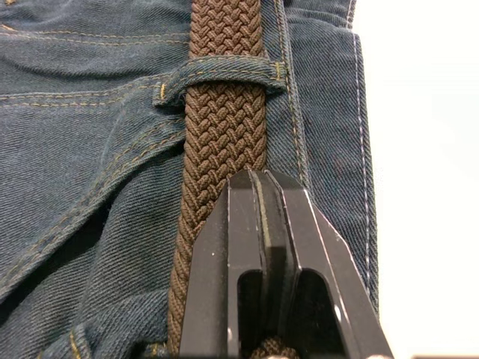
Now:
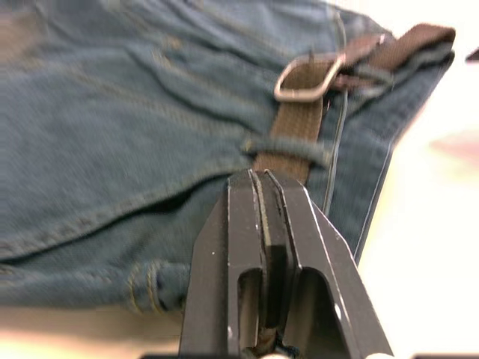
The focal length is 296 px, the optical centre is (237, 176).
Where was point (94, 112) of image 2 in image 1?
out of view
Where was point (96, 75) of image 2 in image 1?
out of view
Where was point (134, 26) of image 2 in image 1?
out of view
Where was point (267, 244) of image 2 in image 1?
on the gripper
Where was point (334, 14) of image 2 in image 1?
out of view
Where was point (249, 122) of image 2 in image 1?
[157, 65]
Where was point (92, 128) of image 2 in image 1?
out of view
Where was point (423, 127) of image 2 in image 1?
out of view
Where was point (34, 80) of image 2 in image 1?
out of view
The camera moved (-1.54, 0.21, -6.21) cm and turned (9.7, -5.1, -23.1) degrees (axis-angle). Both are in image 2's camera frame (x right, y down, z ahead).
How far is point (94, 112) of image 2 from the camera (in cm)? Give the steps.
Match in image 1: out of view, so can't triangulate
Estimated depth ≈ 20.6 cm
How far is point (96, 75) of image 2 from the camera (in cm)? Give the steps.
Match in image 1: out of view, so can't triangulate
Estimated depth ≈ 23.1 cm
